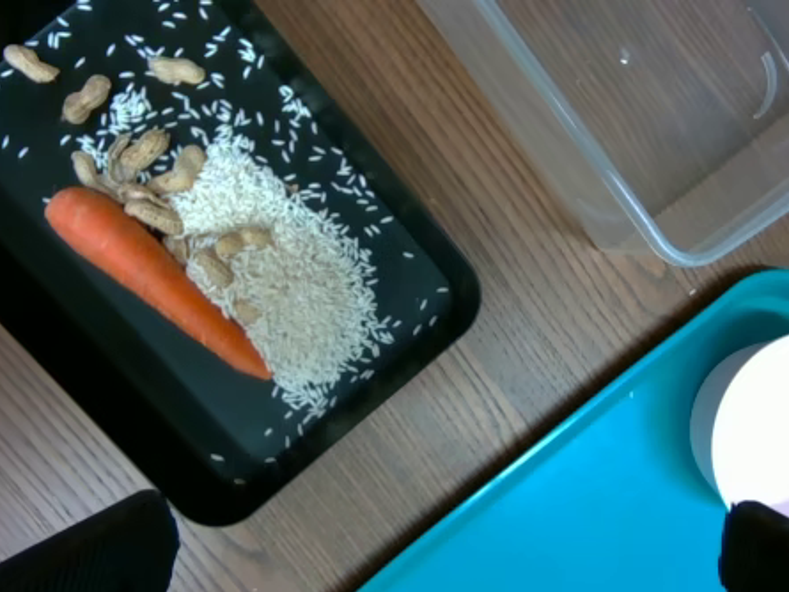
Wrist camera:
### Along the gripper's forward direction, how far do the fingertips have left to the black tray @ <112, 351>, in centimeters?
Around 19.6 cm

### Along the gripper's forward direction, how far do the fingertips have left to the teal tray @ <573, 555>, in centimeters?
Around 17.1 cm

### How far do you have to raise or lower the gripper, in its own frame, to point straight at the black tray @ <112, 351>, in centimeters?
7.8 cm down

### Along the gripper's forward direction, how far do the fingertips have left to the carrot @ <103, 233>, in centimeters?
Around 19.8 cm

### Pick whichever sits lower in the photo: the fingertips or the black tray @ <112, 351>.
The fingertips

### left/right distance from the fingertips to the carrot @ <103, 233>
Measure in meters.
0.169 m left

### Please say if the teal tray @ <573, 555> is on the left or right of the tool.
Right

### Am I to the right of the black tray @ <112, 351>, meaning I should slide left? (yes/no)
Yes

